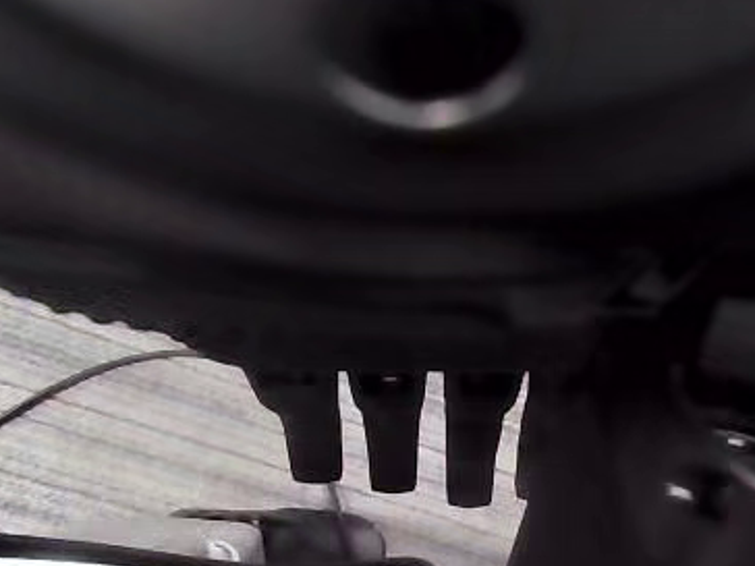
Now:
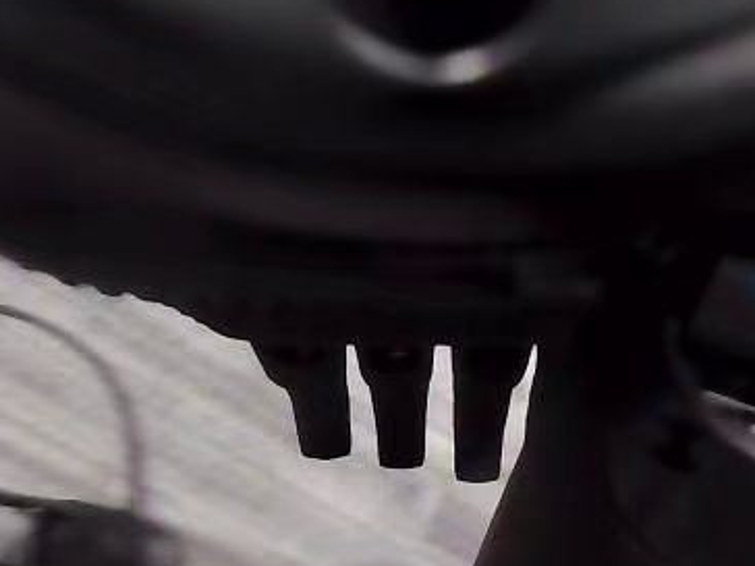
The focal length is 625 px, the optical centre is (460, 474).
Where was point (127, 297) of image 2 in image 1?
moved
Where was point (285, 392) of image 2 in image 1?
moved
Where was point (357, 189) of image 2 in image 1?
on the gripper
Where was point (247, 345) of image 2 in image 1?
moved
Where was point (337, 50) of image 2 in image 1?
on the gripper
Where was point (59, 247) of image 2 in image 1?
on the gripper
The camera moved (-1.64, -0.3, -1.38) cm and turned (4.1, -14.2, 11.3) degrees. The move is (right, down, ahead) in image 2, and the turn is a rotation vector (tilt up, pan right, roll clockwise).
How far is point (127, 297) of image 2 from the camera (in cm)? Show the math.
Match in image 1: it moved, so can't triangulate
Depth: about 5.0 cm
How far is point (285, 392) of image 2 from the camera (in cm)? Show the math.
Match in image 1: it moved, so can't triangulate
Depth: about 5.5 cm
